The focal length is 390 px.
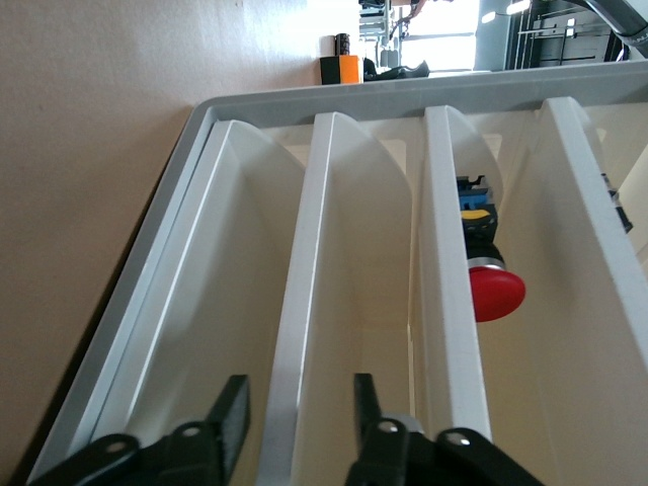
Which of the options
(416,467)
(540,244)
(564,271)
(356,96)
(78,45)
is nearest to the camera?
(416,467)

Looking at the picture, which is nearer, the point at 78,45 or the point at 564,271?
the point at 78,45

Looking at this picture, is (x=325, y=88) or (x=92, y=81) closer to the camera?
(x=92, y=81)

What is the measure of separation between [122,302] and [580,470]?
0.222m

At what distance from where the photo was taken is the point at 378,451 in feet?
0.333

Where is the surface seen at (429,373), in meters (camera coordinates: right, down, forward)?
(0.043, 0.053, 0.165)

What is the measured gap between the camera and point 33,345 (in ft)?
0.458

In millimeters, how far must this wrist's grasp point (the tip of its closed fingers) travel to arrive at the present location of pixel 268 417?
25

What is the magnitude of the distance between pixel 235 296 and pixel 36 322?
4.55 inches

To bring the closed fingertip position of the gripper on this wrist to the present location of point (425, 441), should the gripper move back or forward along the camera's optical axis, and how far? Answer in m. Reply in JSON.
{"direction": "back", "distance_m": 0.049}

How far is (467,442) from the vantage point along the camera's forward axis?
4.11 inches

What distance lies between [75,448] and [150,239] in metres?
0.090

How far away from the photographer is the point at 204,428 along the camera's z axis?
0.117 metres

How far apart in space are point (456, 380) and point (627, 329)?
6.9 centimetres

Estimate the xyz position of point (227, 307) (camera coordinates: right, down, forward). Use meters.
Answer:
(-0.060, 0.036, 0.235)

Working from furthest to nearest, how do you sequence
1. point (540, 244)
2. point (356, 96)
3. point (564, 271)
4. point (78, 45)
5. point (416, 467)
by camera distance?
point (356, 96)
point (540, 244)
point (564, 271)
point (78, 45)
point (416, 467)

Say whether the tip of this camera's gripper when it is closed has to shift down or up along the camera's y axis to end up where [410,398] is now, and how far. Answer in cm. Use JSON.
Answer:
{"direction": "down", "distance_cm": 6.1}

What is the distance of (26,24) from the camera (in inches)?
5.36

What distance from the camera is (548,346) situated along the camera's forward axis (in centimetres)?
21.2

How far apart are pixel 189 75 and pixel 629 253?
0.253m

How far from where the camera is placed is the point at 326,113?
0.808 feet

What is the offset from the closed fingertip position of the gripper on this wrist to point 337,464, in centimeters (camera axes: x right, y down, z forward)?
(1.5, 4.0, 2.0)

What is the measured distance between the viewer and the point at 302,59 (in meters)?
0.545

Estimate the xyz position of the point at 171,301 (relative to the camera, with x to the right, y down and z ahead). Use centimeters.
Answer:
(-7.1, 2.4, 17.8)

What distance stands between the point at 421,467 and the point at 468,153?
0.651 ft

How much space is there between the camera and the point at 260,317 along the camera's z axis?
0.287 m

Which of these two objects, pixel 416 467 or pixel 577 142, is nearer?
pixel 416 467
